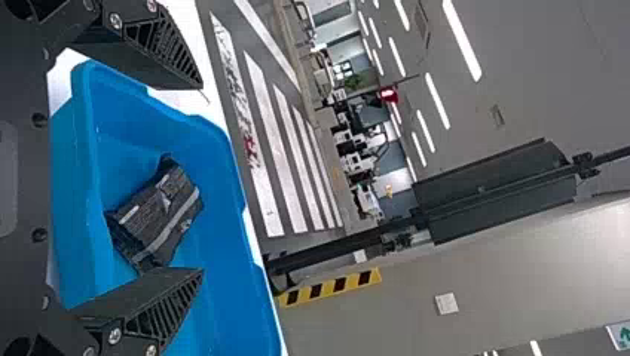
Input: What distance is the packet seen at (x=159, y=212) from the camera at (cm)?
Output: 34
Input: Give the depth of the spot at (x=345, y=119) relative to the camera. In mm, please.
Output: 8235
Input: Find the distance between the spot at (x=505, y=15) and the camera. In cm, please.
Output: 317
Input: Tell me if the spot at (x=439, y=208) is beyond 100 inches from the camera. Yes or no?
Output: no
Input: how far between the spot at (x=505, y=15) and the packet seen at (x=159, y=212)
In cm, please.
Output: 384
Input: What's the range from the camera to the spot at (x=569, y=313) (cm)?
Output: 201
